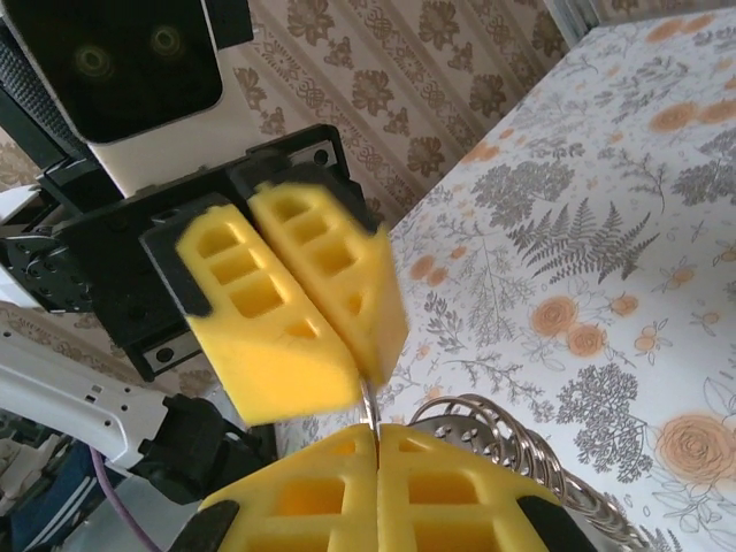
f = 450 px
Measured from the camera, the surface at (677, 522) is 240 mm away.
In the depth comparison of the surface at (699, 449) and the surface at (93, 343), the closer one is the surface at (699, 449).
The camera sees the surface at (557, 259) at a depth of 424 mm.
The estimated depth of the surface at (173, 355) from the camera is 164 mm.
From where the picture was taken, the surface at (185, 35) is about 123 mm away.
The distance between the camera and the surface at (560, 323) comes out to 375 mm.
